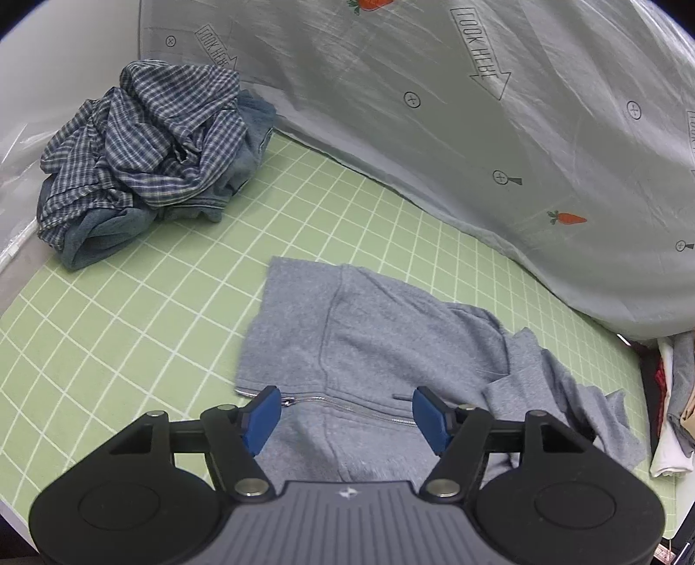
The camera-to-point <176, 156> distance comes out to 28.3cm.
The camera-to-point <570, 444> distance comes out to 7.1cm.
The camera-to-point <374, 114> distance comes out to 47.3cm.
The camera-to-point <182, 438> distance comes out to 8.5cm.
